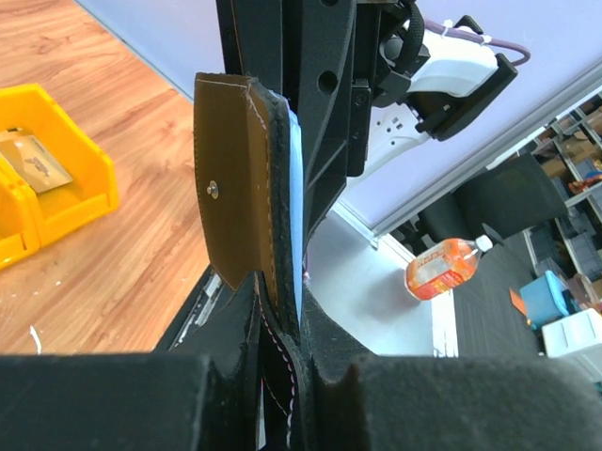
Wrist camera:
[request] what depth is the tan card near (x=32, y=160) at
A rough figure will do.
[reply] 51 cm
[request] Is the point at (x=209, y=66) farther from the camera than the point at (x=509, y=276), or is it the other way around?
[reply] the point at (x=509, y=276)
[request] Estimate how far from the lens the point at (x=562, y=219) is. A rough figure will do.
[reply] 487 cm
[request] how far past the point at (x=16, y=282) is the point at (x=157, y=157), depth-wise
A rough figure will do.
[reply] 25 cm
[request] between the point at (x=560, y=242) and the point at (x=106, y=254) which is further from camera
[reply] the point at (x=560, y=242)
